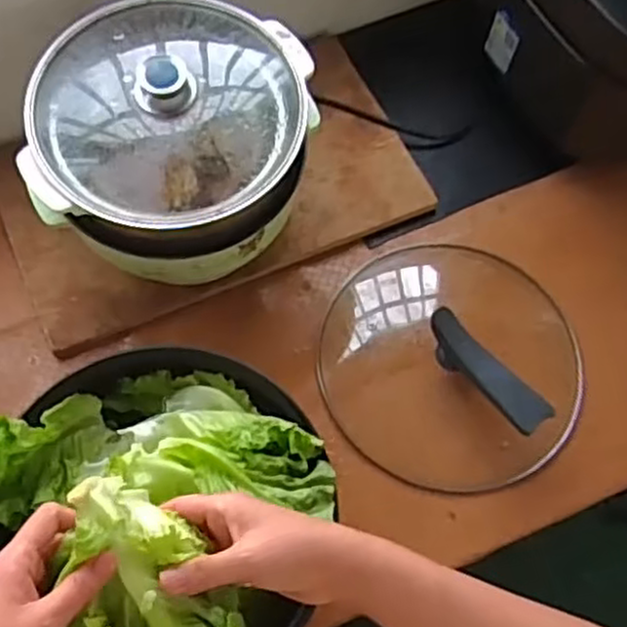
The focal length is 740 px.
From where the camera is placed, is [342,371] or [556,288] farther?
[556,288]

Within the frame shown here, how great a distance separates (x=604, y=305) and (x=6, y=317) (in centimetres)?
64.3

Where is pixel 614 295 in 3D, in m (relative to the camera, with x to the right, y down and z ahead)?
(0.330, -0.016, 0.836)

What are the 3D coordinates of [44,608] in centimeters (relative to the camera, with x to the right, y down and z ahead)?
(-14.7, 16.2, 38.5)

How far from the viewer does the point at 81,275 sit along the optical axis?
2.501 feet

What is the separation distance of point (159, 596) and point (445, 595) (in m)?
0.163

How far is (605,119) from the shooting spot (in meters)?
0.772

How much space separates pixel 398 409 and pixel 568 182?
32.2cm

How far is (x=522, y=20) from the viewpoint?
2.595 feet

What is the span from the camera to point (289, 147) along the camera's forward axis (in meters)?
0.643

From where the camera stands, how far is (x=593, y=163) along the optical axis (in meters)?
0.826

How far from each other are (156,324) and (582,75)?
48.5cm

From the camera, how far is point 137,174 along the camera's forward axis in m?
0.712

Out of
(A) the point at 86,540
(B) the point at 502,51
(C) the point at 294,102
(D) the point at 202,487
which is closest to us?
(A) the point at 86,540

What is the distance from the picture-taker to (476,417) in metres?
0.726

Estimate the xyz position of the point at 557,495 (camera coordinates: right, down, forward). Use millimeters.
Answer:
(232, 176, 709)

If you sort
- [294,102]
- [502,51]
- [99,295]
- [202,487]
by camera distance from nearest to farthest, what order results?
[202,487]
[294,102]
[99,295]
[502,51]

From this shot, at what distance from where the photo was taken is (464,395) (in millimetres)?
729

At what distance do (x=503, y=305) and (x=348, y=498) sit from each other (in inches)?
10.67

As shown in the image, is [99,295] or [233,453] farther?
[99,295]

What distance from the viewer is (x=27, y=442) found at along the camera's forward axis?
0.556 meters

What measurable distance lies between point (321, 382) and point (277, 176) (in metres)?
0.222

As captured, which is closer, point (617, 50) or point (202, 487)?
point (202, 487)
